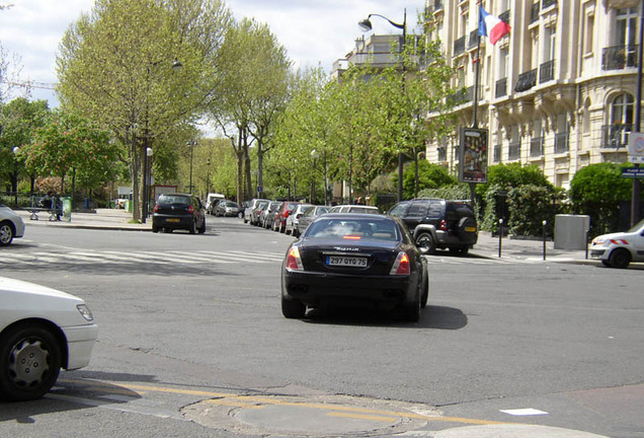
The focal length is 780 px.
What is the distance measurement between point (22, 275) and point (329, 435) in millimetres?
11694

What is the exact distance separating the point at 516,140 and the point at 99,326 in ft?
123

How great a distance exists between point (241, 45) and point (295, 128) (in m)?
7.65

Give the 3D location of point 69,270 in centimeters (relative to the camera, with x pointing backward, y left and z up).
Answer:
(-1692, 546, -111)

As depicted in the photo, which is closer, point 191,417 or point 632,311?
point 191,417

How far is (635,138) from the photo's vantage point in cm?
2512

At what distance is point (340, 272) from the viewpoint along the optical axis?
10.3 m

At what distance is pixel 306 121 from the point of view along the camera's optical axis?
186 ft

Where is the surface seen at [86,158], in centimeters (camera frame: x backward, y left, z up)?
(-5816, 1749, 448)

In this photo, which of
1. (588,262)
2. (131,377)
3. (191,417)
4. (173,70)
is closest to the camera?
(191,417)

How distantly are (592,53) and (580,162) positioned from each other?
5.01m

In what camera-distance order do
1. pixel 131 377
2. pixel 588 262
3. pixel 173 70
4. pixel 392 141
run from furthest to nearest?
pixel 173 70, pixel 392 141, pixel 588 262, pixel 131 377

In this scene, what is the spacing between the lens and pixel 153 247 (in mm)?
25016

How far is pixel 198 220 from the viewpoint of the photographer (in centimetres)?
3603

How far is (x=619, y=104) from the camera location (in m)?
34.8

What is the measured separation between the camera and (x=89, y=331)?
638cm

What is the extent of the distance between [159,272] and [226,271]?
1596 millimetres

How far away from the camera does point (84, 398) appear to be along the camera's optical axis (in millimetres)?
6105

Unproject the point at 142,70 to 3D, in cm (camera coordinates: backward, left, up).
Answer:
(-4178, 959, 792)

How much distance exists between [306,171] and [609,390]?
202 ft

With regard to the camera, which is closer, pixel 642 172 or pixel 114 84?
pixel 642 172

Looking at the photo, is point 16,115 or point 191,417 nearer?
point 191,417

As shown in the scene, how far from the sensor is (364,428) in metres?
5.55
